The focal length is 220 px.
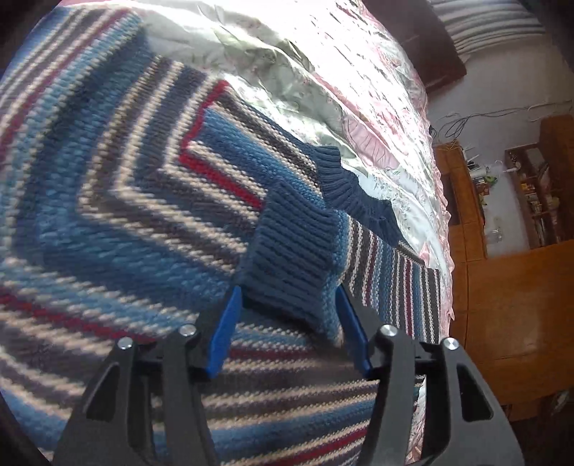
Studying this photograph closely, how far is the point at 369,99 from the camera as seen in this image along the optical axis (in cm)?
37.9

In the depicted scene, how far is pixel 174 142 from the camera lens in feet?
0.354

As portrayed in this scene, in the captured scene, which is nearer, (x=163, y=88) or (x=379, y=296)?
(x=163, y=88)

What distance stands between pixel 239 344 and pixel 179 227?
0.073 m

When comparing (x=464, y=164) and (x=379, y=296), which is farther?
(x=464, y=164)

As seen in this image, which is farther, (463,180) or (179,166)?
(463,180)

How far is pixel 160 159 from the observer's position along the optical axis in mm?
101

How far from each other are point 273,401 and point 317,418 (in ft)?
0.178

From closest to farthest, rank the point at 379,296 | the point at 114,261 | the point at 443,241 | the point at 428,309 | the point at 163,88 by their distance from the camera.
the point at 114,261
the point at 163,88
the point at 379,296
the point at 428,309
the point at 443,241

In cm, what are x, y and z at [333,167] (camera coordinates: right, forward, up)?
(4.8, 22.1, 6.9)

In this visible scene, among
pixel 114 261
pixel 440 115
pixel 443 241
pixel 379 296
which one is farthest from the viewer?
pixel 440 115

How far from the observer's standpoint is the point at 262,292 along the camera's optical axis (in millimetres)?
128

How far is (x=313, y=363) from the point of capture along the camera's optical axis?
5.84 inches

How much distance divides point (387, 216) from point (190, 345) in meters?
0.288

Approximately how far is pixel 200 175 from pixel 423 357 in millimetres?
141

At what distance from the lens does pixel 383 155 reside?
0.308m

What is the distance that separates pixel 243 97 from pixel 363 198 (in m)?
0.182

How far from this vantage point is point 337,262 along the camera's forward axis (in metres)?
0.184

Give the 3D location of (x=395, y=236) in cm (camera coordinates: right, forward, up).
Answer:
(15.4, 28.8, -0.4)

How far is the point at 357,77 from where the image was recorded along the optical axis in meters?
0.368

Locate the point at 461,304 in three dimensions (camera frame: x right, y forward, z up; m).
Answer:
(1.272, 1.168, -0.520)

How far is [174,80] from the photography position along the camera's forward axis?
4.22 inches

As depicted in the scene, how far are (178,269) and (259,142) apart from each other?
0.359 ft
